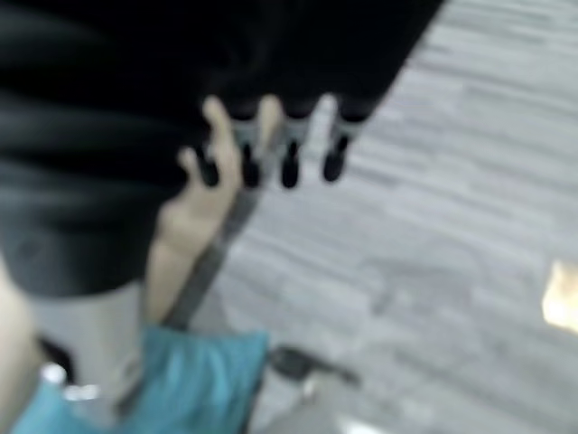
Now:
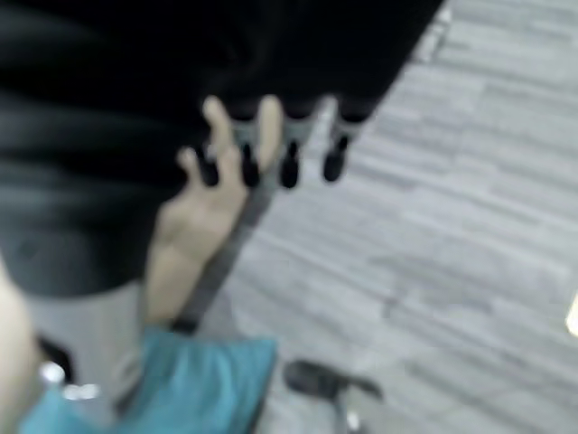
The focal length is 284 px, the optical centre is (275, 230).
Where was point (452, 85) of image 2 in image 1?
[433, 87]
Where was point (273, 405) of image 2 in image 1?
[264, 396]
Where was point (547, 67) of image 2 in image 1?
[524, 69]
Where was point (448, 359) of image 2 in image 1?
[430, 347]
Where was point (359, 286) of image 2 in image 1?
[347, 280]
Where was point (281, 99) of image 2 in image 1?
on the gripper
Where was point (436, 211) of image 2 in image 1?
[419, 207]
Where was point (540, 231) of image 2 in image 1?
[516, 226]
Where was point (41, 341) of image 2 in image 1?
on the gripper
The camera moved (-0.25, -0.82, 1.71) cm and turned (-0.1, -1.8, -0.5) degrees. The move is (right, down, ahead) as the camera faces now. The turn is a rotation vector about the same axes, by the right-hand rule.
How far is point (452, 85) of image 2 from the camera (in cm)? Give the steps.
Same point in image 1: (433, 87)
Lens distortion: small
Without the rotation = (433, 87) rotated by (0.1, 1.8, 0.5) degrees = (446, 85)
Shift in x = 446 - 452 = -6 px, too small to triangulate
Estimated depth ≈ 74.8 cm
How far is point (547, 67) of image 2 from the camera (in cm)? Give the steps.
Same point in image 1: (524, 69)
Lens distortion: small
Without the rotation = (524, 69) rotated by (0.1, 1.8, 0.5) degrees = (542, 66)
Shift in x = 542 - 547 = -5 px, too small to triangulate
Estimated depth ≈ 72.2 cm
